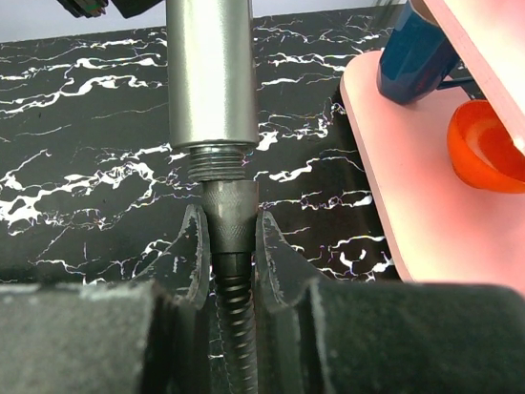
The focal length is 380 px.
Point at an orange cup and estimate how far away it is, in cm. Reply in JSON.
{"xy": [481, 169], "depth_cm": 35.4}
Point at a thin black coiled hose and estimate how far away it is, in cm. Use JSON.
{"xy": [233, 289], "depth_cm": 12.3}
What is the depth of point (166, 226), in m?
0.351
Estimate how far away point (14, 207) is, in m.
0.339
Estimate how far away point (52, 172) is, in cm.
36.7
